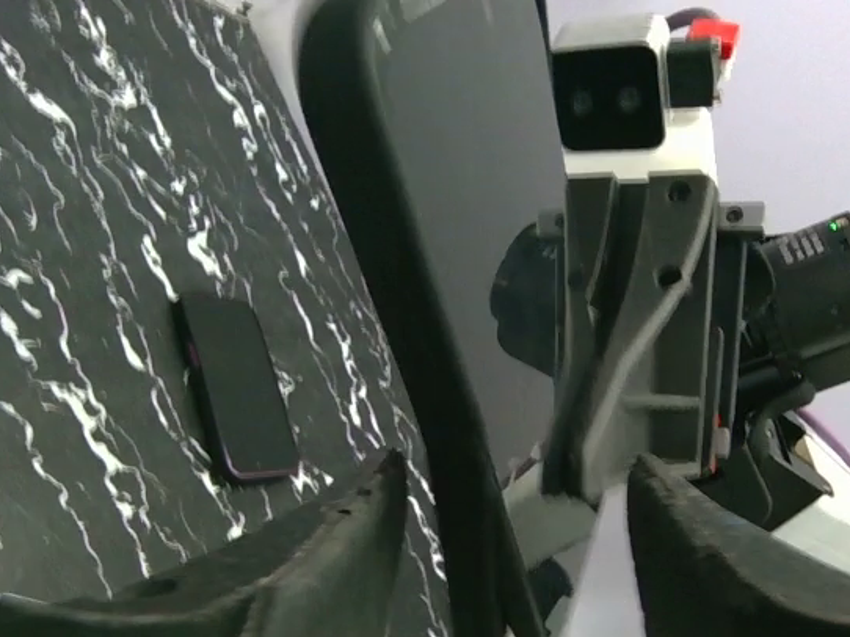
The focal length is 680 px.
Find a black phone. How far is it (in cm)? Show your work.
Pixel: (234, 380)
Opposite edges: (210, 294), (261, 482)
Size in the image = √((261 − 210)² + (482 − 294)²) = 195 px
True size ≈ 15.2 cm
Distance from the camera = focal length × true size ÷ size in the image = 680 × 15.2 ÷ 195 = 53.0 cm
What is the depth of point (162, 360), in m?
0.471
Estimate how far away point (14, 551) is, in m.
0.341
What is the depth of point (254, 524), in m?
0.487
